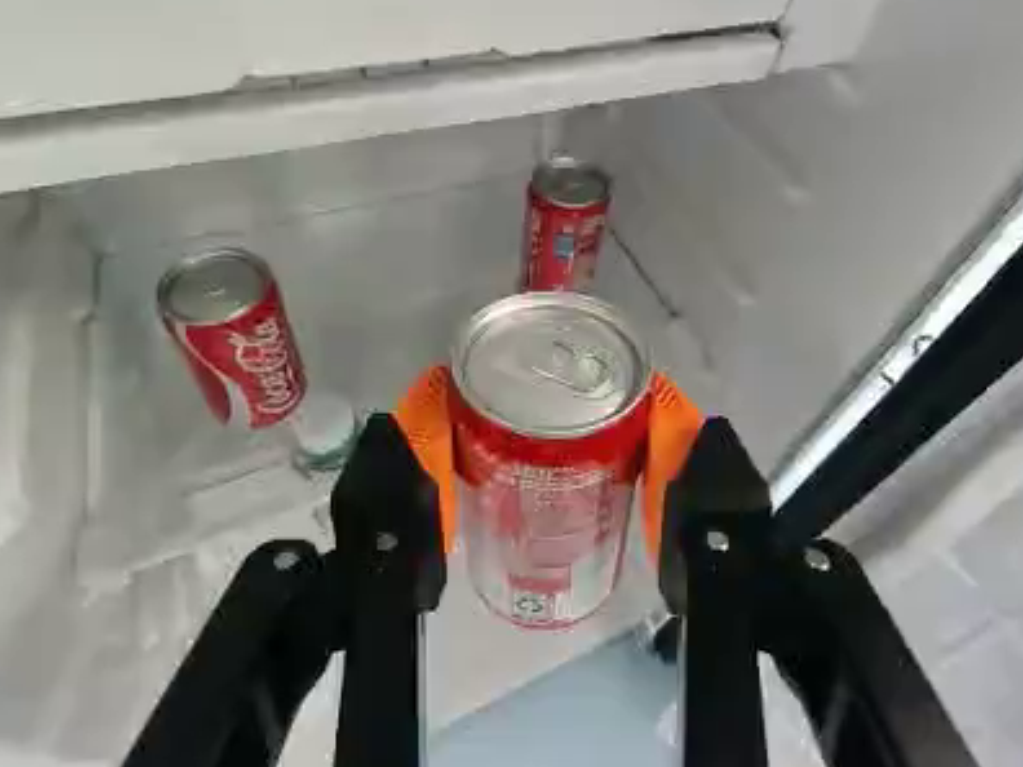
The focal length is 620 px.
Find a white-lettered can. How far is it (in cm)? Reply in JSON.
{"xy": [238, 349], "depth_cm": 32.1}
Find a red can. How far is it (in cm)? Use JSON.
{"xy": [548, 458], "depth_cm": 16.5}
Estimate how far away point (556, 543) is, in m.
0.19
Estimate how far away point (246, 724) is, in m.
0.10
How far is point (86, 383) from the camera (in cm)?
37.5
